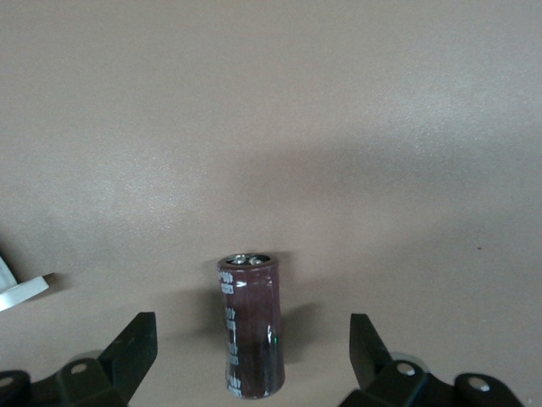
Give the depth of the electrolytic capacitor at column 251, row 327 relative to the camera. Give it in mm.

146 mm

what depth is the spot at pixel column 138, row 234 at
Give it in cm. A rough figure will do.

17 cm

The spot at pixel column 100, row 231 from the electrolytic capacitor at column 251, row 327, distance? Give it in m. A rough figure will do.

0.09 m

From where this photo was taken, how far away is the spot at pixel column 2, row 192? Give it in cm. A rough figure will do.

17 cm

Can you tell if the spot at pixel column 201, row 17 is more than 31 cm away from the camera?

No

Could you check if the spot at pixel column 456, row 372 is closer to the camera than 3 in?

No

